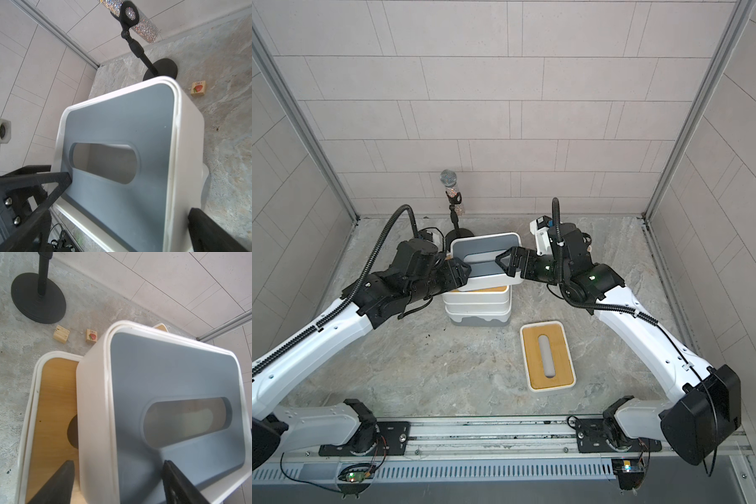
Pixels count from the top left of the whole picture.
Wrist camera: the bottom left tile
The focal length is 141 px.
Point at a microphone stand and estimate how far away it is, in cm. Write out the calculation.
Location: (38, 297)
Edges: (11, 297), (56, 285)
Apparent span = sqrt((56 - 11)^2 + (297 - 285)^2) = 47 px
True span ≈ 10.2 cm
Distance from the camera = focal length * true span / apparent span = 141 * 10.2 / 47 = 30.6 cm
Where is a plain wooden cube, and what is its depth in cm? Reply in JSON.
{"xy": [61, 336], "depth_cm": 32.5}
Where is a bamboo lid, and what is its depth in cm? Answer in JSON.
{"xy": [53, 405], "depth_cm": 10.9}
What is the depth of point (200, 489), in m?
0.110
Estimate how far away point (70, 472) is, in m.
0.085
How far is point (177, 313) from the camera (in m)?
0.592
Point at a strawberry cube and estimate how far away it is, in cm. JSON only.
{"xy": [91, 335], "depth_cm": 37.0}
